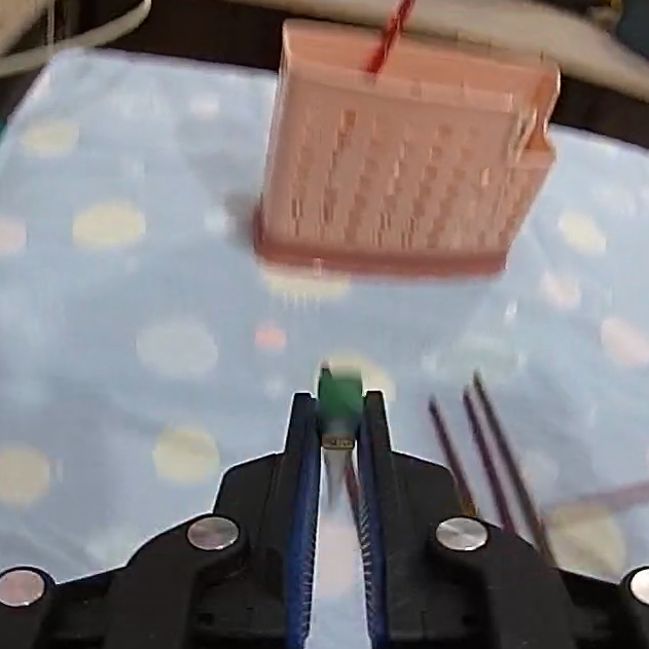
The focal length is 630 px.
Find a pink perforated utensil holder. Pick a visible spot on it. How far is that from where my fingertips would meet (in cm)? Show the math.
Where the fingertips would meet: pixel (336, 410), depth ≈ 13.1 cm
Pink perforated utensil holder: pixel (419, 166), depth ≈ 37.7 cm
Ahead = object depth − fingertip depth = 37.7 − 13.1 = 24.6 cm
Right of the fingertips ≈ 4.9 cm
Down from the fingertips ≈ -8.3 cm
Distance = √(ahead² + right² + down²) = √(24.6² + 4.9² + (-8.3)²) = 26.4 cm
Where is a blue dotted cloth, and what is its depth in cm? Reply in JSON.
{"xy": [110, 347], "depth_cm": 34.7}
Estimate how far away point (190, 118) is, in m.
0.527
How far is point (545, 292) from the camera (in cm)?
45.7
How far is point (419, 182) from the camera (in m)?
0.386
